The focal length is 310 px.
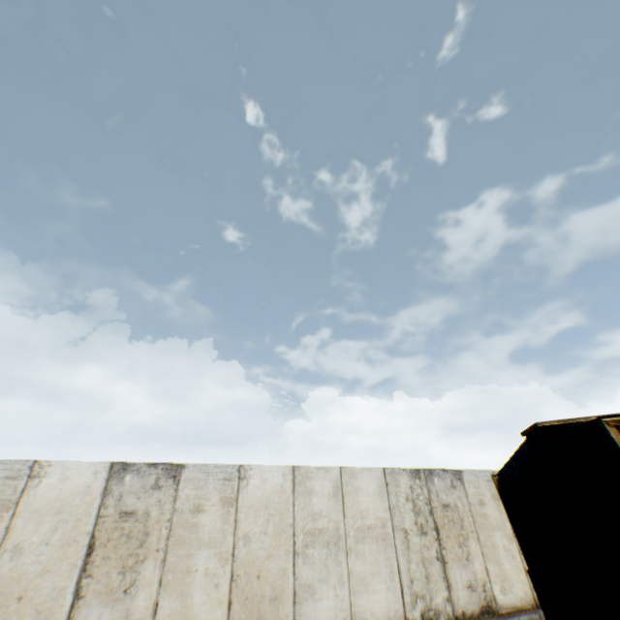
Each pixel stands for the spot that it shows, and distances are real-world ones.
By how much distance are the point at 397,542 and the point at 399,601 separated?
3.22 feet

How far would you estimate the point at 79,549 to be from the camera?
5242 millimetres

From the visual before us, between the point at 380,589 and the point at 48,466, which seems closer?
the point at 48,466

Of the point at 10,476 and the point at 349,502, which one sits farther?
the point at 349,502

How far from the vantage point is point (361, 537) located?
6.88 meters

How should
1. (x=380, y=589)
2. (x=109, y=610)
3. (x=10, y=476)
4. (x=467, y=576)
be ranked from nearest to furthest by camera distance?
1. (x=109, y=610)
2. (x=10, y=476)
3. (x=380, y=589)
4. (x=467, y=576)

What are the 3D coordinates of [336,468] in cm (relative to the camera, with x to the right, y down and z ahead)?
(64, 382, 748)

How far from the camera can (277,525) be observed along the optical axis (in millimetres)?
6430

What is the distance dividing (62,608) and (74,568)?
1.61 ft

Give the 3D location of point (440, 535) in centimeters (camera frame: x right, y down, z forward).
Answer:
(316, 546, 751)

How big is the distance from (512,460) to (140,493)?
6.80 meters

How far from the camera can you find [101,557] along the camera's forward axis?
5.28 m

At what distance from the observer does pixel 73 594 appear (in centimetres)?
495

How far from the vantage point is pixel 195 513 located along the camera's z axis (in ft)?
19.8

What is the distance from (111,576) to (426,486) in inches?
274

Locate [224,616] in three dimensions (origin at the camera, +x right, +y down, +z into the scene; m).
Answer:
(-1.50, 5.37, 5.43)

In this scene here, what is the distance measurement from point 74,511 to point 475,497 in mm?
9225

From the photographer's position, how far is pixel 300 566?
244 inches

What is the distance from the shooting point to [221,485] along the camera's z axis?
6449 millimetres

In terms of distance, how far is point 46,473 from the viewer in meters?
5.60

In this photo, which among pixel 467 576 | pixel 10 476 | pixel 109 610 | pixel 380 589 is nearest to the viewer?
pixel 109 610

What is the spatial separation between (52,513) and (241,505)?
3245 millimetres

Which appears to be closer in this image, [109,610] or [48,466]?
[109,610]
